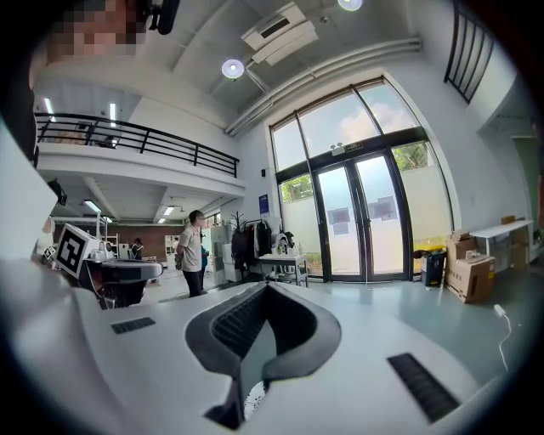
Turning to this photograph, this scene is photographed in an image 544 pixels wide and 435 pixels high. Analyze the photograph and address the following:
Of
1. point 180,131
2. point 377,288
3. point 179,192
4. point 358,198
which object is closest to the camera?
point 377,288

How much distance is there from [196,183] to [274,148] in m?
2.300

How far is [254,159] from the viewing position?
3.468 meters

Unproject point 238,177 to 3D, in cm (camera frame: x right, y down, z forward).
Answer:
(-95.1, -133.6, 386.2)

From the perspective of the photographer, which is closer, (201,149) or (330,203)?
(330,203)

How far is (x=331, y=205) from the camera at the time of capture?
8.127ft

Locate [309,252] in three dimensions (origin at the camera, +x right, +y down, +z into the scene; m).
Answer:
(0.903, 0.709, 2.719)

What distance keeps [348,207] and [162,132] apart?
449.8 centimetres

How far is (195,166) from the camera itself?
2.785m

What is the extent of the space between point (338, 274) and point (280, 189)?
2396 mm

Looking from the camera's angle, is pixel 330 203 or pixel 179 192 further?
pixel 179 192

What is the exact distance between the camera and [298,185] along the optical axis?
116.19 inches

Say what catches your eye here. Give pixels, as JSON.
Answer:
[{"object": "railed mezzanine", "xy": [137, 140]}]

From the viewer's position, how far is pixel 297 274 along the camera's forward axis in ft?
5.628

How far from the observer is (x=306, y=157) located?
9.110 ft

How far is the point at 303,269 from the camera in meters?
2.678

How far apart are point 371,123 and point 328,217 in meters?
2.263

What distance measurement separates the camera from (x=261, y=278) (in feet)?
9.758
